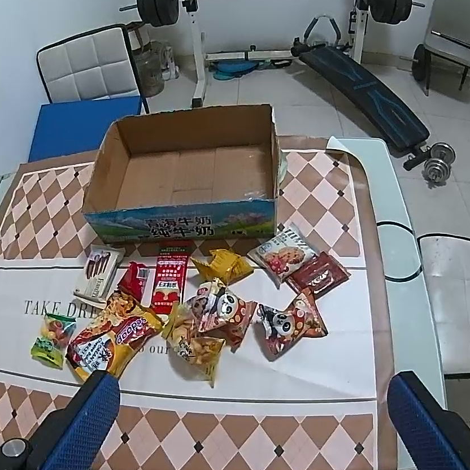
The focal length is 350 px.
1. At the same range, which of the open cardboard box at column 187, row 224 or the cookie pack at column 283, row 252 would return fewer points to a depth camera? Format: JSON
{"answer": "the cookie pack"}
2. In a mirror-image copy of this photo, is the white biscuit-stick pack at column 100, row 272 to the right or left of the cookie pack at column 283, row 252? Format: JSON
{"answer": "right"}
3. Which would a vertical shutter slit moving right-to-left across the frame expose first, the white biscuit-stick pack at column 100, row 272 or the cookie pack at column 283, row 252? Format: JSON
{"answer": "the cookie pack"}
